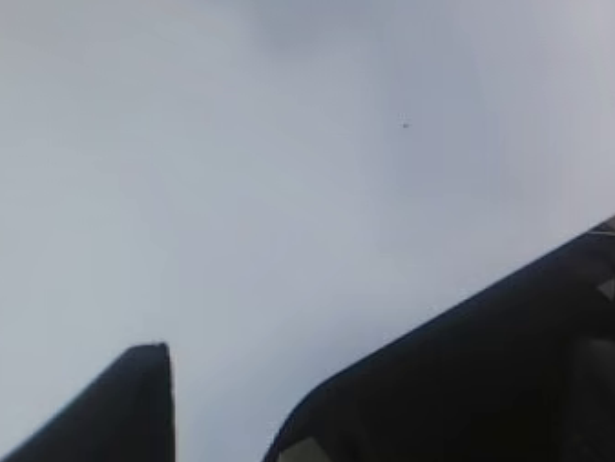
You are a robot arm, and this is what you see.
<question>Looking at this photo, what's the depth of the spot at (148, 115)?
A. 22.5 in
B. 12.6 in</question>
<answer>B. 12.6 in</answer>
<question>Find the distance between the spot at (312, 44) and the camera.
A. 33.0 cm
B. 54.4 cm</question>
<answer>A. 33.0 cm</answer>
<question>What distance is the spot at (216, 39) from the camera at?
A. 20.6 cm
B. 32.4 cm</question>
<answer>B. 32.4 cm</answer>
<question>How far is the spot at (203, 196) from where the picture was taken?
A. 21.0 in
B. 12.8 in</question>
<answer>B. 12.8 in</answer>
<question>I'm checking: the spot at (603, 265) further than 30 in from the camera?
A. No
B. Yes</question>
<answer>B. Yes</answer>
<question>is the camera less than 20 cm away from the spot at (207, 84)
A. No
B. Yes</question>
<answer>A. No</answer>
